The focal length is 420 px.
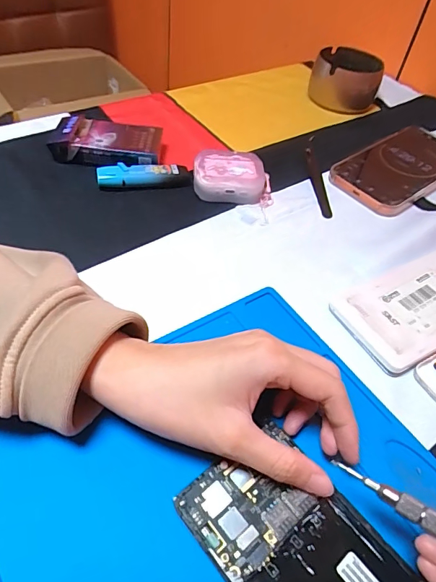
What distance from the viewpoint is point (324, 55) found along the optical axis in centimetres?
52.7

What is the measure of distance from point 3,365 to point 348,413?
0.176 m

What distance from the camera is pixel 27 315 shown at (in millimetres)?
215

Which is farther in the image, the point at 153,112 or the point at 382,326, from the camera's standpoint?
the point at 153,112

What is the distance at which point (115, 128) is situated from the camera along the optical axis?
420mm

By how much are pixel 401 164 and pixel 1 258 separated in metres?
0.392

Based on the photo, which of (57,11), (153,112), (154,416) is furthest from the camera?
(57,11)

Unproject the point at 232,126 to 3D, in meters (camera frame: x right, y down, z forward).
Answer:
(0.018, -0.210, 0.541)

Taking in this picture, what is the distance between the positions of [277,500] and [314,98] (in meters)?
0.505

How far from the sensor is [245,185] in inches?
15.02

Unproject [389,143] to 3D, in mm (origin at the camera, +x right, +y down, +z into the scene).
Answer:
(190, -163, 467)

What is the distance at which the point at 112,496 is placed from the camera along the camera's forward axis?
0.222 m

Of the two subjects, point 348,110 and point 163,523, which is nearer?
point 163,523

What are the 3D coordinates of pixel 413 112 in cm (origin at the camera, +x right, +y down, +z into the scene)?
(26.6, -24.3, 57.4)

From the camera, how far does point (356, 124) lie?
53.5 centimetres

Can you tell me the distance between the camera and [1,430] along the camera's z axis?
0.773ft

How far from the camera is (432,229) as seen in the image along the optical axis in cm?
38.3

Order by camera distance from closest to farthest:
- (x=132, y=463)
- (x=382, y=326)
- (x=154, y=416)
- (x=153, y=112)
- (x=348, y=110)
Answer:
(x=154, y=416) → (x=132, y=463) → (x=382, y=326) → (x=153, y=112) → (x=348, y=110)

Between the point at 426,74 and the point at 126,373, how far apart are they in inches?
29.27

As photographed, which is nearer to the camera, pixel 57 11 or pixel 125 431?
pixel 125 431

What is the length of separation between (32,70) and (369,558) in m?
1.136

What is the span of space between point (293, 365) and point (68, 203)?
27.5cm

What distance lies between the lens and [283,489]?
22.3 cm
